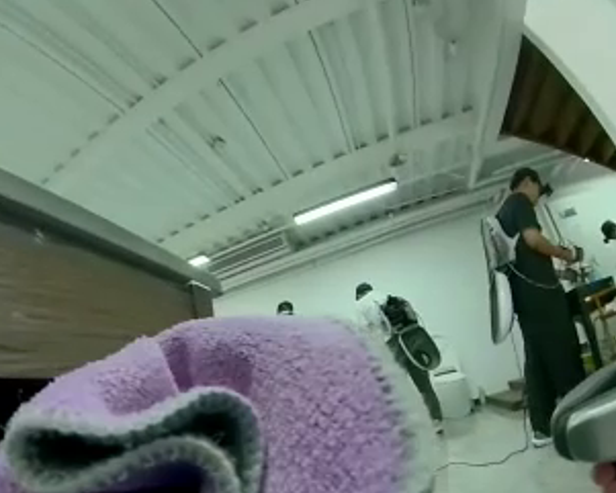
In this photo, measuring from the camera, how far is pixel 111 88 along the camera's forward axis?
198.9 cm

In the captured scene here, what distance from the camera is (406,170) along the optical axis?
12.699 feet

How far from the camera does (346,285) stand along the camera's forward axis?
4.698 meters

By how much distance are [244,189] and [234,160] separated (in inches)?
19.97

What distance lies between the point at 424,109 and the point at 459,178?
146.5cm

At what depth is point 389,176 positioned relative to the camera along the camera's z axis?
4.024 meters

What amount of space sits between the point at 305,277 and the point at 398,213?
5.293 feet

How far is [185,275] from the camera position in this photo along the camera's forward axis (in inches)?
6.09

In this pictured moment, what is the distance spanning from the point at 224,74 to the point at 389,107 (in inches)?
65.75

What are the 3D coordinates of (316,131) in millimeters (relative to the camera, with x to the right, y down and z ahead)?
(105, -1118, 3164)

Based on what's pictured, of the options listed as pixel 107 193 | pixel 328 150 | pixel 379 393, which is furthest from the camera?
pixel 328 150

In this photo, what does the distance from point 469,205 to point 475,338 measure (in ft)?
5.919

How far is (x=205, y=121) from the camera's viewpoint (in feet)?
8.611

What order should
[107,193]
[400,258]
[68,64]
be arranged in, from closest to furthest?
[68,64]
[107,193]
[400,258]

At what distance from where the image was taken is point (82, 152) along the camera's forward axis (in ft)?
7.378

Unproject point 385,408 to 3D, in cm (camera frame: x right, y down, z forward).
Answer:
(1.8, 3.3, 6.2)

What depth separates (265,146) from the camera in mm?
3123

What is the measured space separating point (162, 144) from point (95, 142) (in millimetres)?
597

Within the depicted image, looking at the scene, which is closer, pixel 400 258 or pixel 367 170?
pixel 367 170

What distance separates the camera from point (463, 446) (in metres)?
2.073

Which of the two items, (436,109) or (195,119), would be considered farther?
(436,109)

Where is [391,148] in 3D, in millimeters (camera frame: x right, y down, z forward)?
(909, -1059, 3525)

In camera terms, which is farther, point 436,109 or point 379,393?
point 436,109
